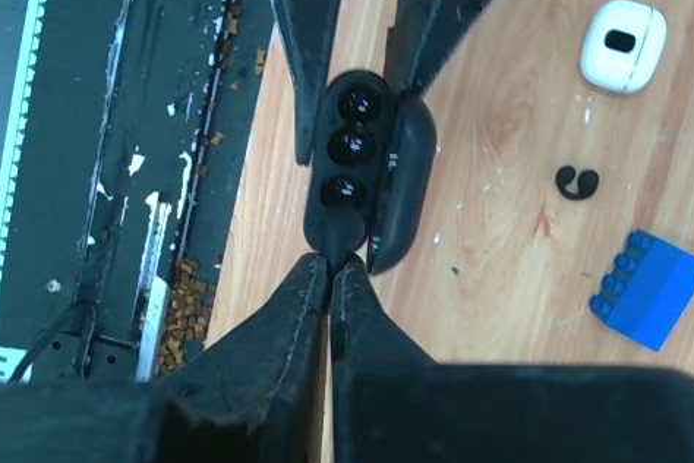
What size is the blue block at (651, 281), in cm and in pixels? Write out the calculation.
Real size: about 6.2 cm
Opposite edges: (621, 332), (673, 245)
Apparent size = sqrt((673 - 621)^2 + (332 - 245)^2) = 101 px
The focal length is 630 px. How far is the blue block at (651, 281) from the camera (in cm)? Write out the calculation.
Depth = focal length * real size / apparent size = 630 * 6.2 / 101 = 38.7 cm
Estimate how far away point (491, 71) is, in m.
0.406
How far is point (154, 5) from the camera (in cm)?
41.1
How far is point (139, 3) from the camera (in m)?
0.410
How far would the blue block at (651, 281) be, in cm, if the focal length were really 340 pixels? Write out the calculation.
Depth = focal length * real size / apparent size = 340 * 6.2 / 101 = 20.9 cm
